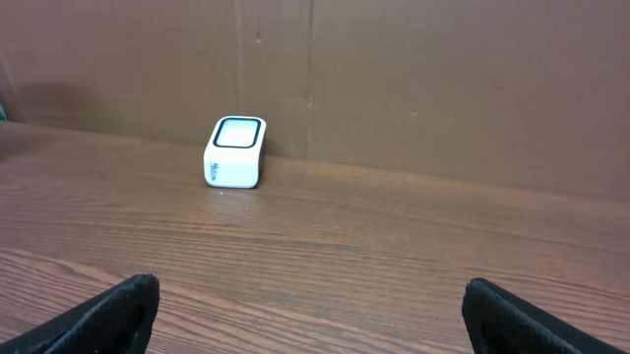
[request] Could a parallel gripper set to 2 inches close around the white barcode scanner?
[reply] no
